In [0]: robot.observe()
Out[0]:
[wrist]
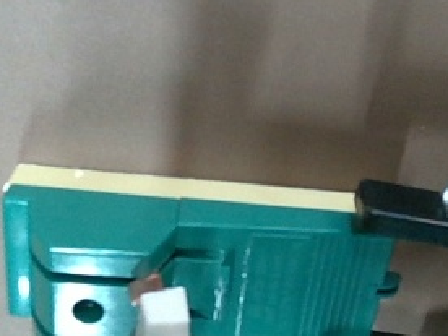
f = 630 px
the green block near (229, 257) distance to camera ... 18.9 cm.
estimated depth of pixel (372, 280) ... 19.8 cm.
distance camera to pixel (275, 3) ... 18.7 cm.
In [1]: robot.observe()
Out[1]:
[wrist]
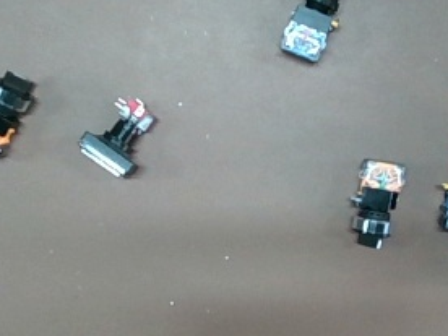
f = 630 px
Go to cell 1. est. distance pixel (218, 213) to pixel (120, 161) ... 9.8 cm.
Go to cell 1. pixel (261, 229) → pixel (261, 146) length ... 7.5 cm.
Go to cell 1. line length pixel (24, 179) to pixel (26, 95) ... 7.7 cm.
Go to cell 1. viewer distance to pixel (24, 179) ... 58.4 cm.
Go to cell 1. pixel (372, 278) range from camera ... 56.7 cm.
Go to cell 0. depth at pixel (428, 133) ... 20.5 cm.
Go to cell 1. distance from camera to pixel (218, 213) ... 57.3 cm.
